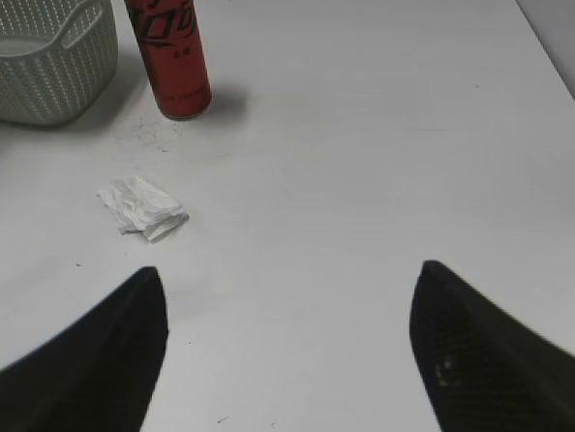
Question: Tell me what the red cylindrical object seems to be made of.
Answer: It seems to be made of metal.

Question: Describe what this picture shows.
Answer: Two dark gripper fingers reach over a white table with a crumpled white piece of tissue, a red can and part of a woven-looking basket.

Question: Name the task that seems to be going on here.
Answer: Tidying up a table

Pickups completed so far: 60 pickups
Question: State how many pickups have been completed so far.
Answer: 60 pickups

Question: Estimate, in the real 3D scene, the distance from the can at column 169, row 47 to the basket at column 43, row 76.
Answer: Around 0.107 metres

